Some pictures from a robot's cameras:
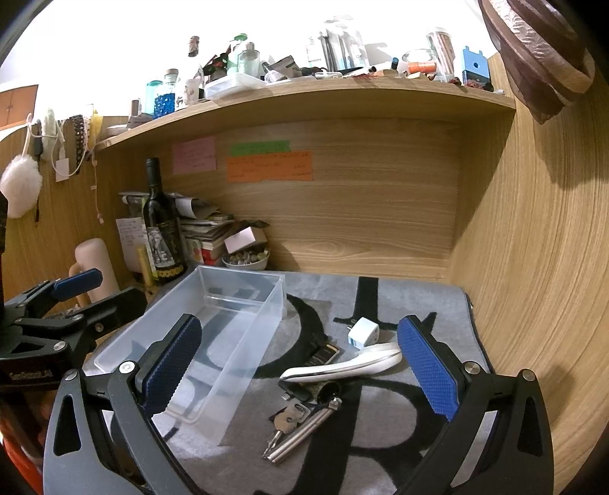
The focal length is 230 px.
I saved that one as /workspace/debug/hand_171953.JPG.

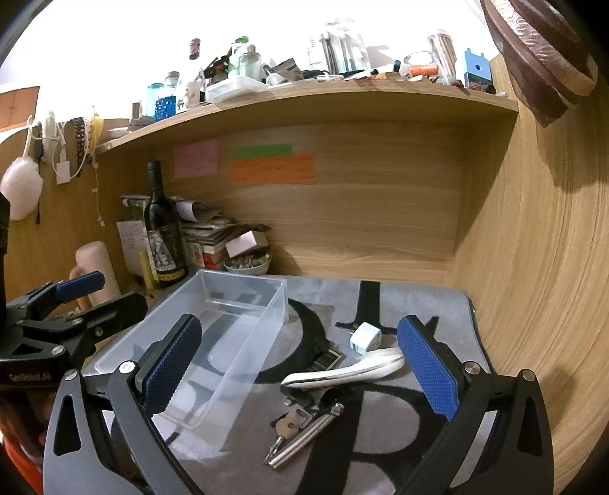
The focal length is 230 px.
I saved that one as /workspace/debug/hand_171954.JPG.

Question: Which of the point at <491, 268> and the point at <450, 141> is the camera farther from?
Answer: The point at <450, 141>.

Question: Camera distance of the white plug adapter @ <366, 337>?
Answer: 292 millimeters.

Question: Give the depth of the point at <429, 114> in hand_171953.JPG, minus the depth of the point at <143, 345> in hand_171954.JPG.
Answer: 50 millimeters.

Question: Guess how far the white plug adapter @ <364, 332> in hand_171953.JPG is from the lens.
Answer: 296 millimeters.

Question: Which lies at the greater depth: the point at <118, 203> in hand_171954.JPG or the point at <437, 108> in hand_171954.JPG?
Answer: The point at <118, 203> in hand_171954.JPG.

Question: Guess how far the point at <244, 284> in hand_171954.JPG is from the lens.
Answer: 375 millimeters.

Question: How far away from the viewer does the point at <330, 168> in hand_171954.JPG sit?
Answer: 461 millimeters.

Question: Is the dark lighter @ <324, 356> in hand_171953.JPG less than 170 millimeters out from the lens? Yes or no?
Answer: No.

